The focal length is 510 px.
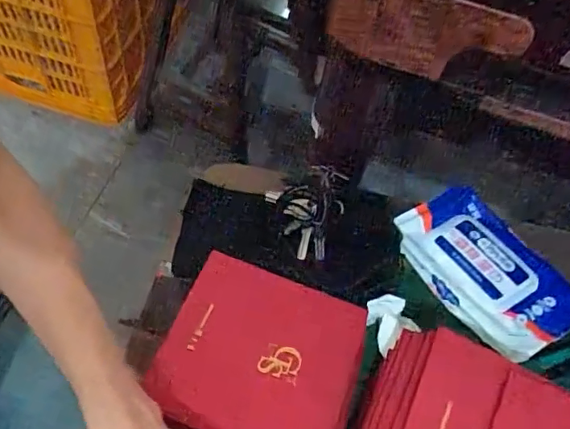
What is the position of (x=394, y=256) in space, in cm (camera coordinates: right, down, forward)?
(9.4, 3.6, 44.5)

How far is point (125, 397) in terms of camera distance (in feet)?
1.01

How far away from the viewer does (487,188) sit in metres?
0.47

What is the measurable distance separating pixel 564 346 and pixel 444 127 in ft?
0.68

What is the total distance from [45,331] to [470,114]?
1.164ft

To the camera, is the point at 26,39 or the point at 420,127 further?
the point at 26,39

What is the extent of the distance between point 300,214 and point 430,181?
12.7cm

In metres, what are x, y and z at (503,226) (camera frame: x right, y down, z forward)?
(0.200, 0.012, 0.487)

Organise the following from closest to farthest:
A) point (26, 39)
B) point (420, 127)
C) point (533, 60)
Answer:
point (533, 60)
point (420, 127)
point (26, 39)

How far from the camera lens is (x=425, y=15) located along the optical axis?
368mm

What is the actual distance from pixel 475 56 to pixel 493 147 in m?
0.09

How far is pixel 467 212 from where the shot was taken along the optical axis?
0.49 m

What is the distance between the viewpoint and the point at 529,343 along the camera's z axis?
440mm

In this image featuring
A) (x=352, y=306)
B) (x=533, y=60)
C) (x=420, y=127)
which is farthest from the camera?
(x=420, y=127)

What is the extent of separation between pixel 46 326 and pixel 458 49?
0.34m

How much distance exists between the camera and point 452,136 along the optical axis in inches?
17.43

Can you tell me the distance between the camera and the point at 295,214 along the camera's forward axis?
1.537 feet

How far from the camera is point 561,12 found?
1.107 ft

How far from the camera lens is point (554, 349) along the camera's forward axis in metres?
0.44

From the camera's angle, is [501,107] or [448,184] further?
[448,184]

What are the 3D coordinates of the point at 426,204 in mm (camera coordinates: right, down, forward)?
(134, -9, 503)

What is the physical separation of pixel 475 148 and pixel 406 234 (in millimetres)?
101

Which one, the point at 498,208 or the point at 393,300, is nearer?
the point at 393,300
